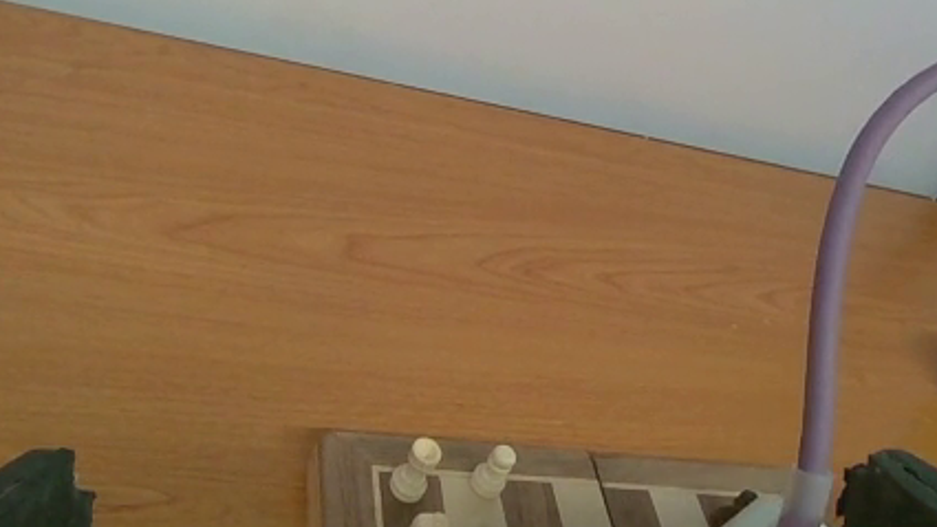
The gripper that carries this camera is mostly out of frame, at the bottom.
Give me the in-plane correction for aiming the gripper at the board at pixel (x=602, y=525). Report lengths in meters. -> 0.067 m right; 0.250 m down
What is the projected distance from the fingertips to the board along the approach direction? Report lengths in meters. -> 0.240 m
